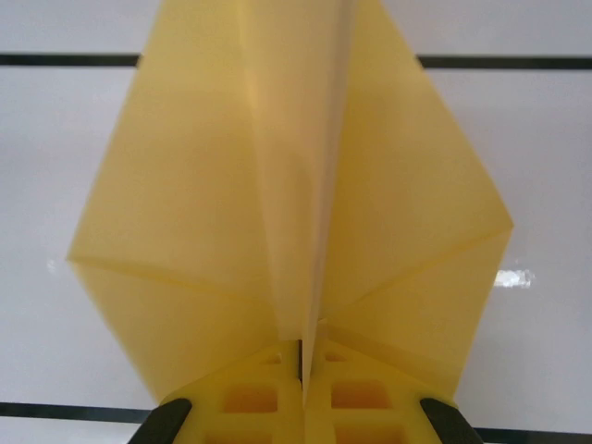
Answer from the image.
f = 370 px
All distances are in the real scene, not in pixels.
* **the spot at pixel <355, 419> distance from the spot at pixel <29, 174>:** 108 millimetres.
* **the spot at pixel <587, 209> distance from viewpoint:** 96 millimetres.
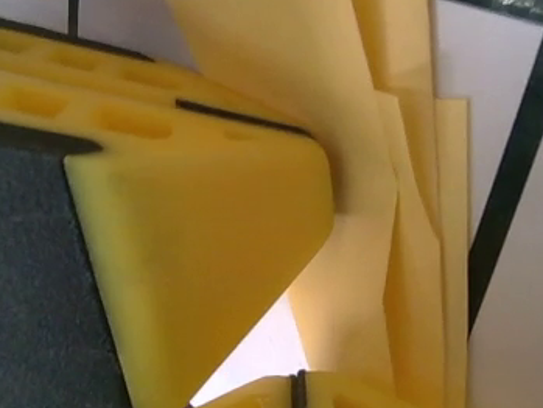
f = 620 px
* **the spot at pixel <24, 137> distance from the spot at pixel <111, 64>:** 41 millimetres.
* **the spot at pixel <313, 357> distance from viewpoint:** 106 millimetres.
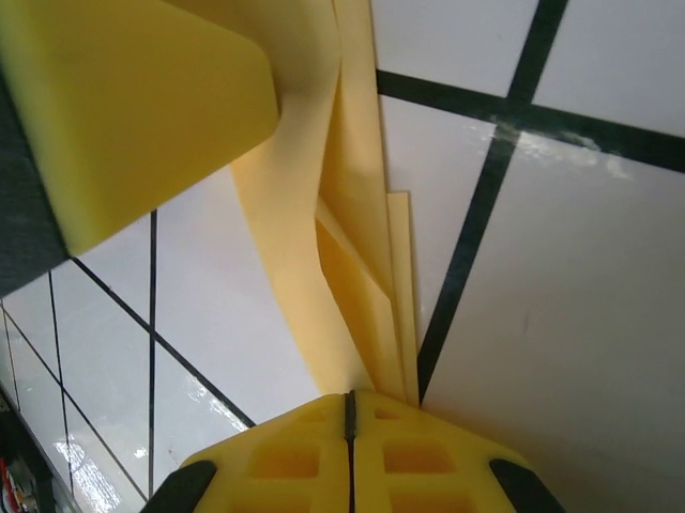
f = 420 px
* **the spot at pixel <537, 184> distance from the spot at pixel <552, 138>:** 7 millimetres.
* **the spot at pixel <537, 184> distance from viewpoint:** 63 millimetres.
